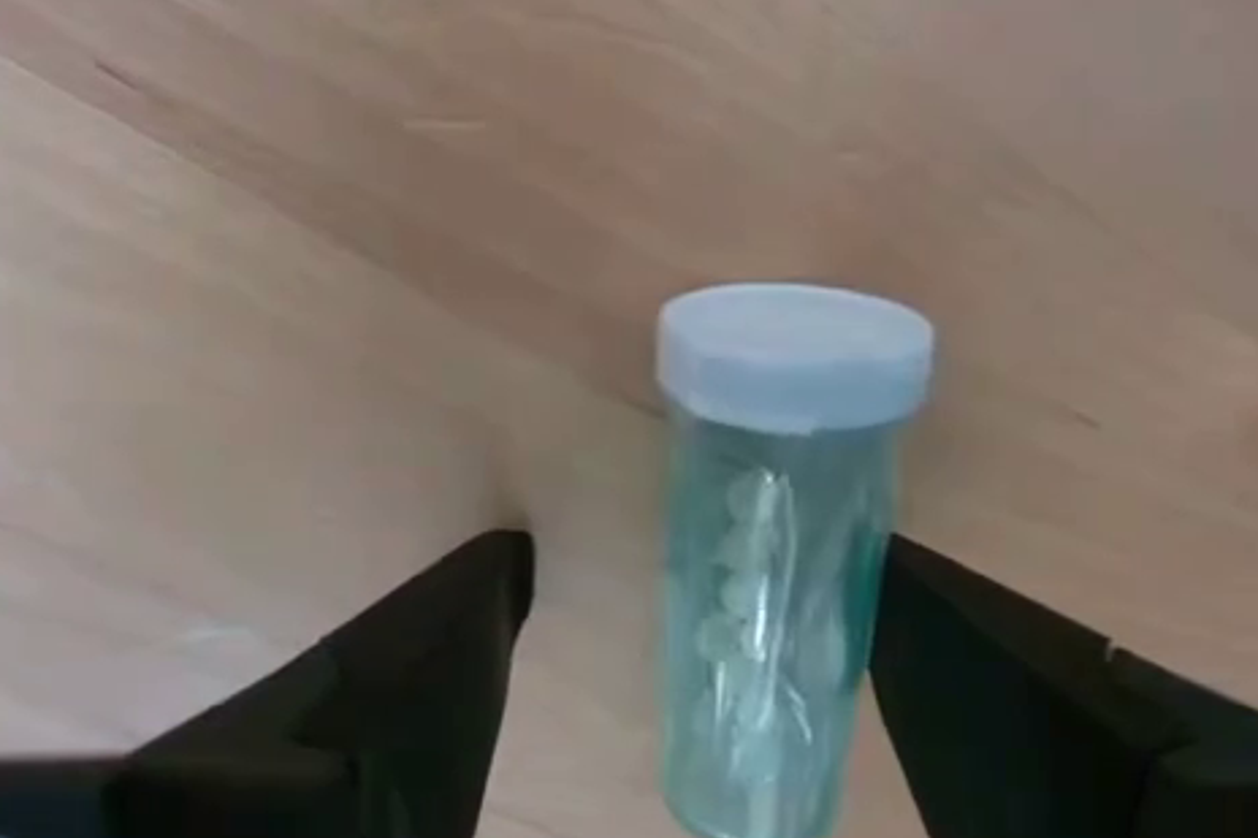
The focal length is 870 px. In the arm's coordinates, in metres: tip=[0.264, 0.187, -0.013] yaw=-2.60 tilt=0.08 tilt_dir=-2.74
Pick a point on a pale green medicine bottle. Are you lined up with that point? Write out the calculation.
Pale green medicine bottle: at (782, 562)
Where the gripper would land: (693, 560)
Offset right in the picture ≈ 0.009 m
Offset up in the picture ≈ 0.005 m
Picture right, in the arm's axes = (cos(yaw), sin(yaw)) = (cos(-2.60), sin(-2.60)) = (-0.857, -0.516)
Picture up, in the arm's axes = (-sin(yaw), cos(yaw)) = (0.516, -0.857)
Move = offset right × picture right + offset up × picture up = 0.009 × (-0.857, -0.516) + 0.005 × (0.516, -0.857) = (-0.005, -0.009) m
Target = tip + move = (0.264, 0.187) + (-0.005, -0.009) = (0.259, 0.178) m
Distance to move = √((-0.005)² + (-0.009)²) = 0.010 m
Lined up (within 0.02 m)? 0.010 < 0.02, so yes
